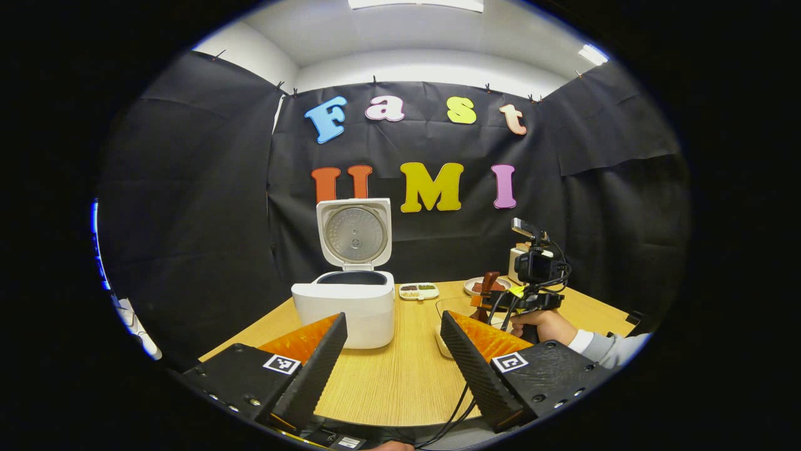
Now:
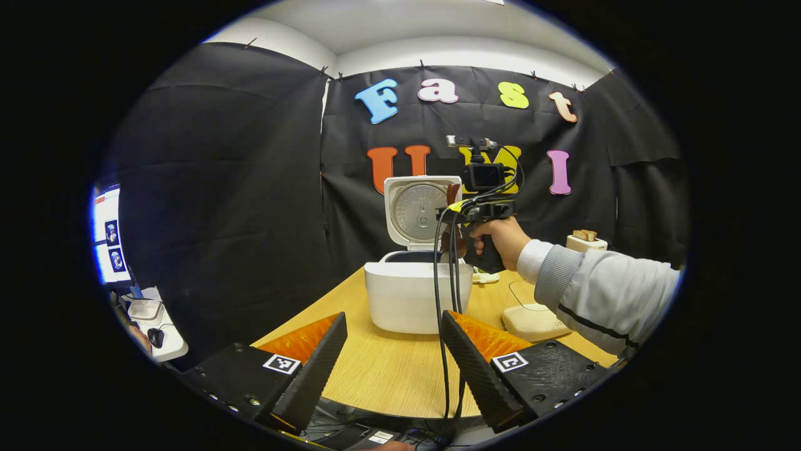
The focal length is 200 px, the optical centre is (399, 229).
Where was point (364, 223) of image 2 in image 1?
[309, 244]
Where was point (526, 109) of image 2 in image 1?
[473, 124]
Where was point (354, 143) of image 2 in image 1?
[300, 162]
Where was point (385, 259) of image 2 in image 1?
[318, 280]
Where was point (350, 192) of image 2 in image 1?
[294, 213]
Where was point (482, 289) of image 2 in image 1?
[420, 306]
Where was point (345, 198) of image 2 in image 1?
[290, 218]
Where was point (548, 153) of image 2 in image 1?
[492, 167]
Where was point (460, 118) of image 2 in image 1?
[404, 136]
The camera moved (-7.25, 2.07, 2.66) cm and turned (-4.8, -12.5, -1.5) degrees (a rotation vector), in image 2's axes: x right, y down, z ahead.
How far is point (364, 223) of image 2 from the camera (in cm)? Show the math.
Match in image 1: (309, 244)
Lens distortion: small
Without the rotation = (309, 244) rotated by (4.8, 12.5, 1.5) degrees = (358, 225)
Parallax in x = 358 - 364 = -6 px, too small to triangulate
Estimated depth: about 98.6 cm
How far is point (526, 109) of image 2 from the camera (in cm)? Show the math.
Match in image 1: (473, 124)
Lens distortion: too large to triangulate
Estimated depth: about 72.0 cm
